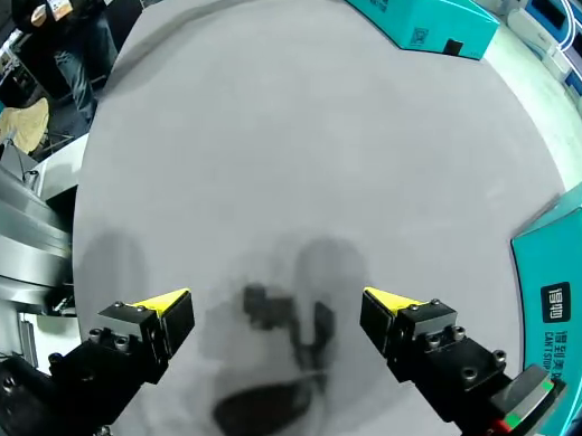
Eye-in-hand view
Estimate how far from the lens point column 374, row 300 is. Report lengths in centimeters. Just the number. 9.8
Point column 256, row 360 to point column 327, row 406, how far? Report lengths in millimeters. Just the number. 91
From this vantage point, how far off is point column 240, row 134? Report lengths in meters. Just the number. 0.280
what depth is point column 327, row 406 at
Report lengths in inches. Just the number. 7.3
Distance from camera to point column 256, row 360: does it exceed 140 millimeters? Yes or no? yes
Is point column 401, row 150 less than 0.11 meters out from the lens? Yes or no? no
